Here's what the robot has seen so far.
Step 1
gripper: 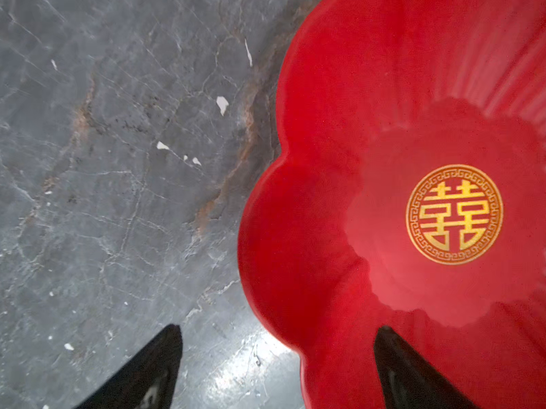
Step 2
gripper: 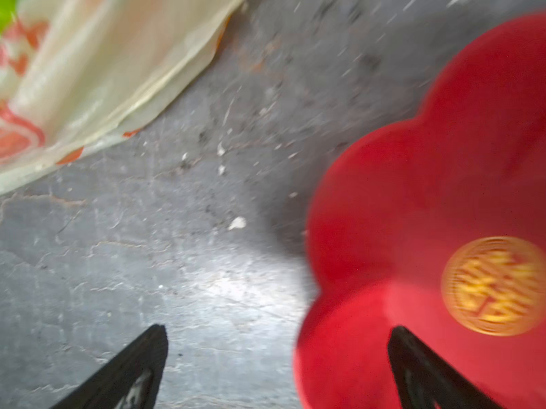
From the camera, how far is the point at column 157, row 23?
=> 122 mm
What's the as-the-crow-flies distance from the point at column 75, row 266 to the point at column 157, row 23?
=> 186 mm
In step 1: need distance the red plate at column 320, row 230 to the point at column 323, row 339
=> 54 mm
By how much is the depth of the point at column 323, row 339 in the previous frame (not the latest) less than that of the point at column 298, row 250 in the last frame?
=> 46 mm
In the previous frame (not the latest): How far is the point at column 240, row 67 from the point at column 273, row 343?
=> 175 mm
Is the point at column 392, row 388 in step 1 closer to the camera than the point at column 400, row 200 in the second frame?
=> yes
